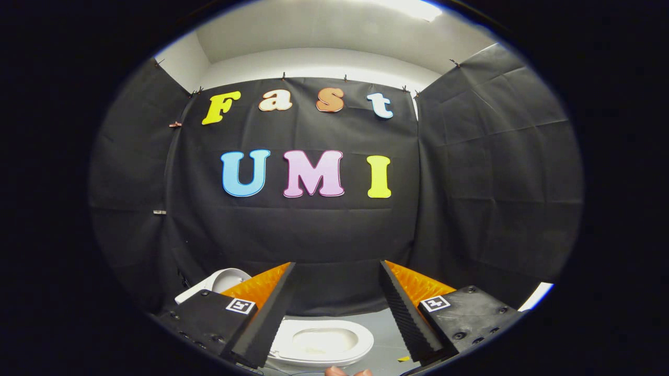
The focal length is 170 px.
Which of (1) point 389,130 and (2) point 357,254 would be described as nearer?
(2) point 357,254

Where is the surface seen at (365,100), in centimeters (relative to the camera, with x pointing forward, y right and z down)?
(109.6, 19.7, -81.9)

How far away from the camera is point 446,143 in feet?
2.85

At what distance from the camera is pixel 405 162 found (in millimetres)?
1077

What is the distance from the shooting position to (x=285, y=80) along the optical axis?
40.13 inches

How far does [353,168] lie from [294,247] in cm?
62.9

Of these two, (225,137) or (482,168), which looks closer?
(482,168)

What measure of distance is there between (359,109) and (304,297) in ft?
4.99

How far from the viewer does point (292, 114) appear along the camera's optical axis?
999 mm

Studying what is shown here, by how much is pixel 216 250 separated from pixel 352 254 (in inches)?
34.08

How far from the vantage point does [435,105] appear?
929 millimetres

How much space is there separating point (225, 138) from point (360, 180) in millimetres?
960

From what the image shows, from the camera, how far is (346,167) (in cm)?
100.9

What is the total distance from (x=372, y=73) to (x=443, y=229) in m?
1.60

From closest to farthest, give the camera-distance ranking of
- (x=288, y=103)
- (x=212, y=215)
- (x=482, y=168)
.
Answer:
1. (x=482, y=168)
2. (x=212, y=215)
3. (x=288, y=103)

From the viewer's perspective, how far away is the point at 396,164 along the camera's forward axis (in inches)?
41.91

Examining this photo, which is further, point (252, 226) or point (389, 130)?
point (389, 130)

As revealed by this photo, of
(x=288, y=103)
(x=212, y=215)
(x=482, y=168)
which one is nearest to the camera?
(x=482, y=168)

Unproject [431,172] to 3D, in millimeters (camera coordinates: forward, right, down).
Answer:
(1005, 610, -170)

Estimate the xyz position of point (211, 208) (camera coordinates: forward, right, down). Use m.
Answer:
(0.840, -0.780, 0.095)

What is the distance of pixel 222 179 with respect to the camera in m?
0.87

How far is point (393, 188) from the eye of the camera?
3.413ft

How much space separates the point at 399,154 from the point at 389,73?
1.07 m
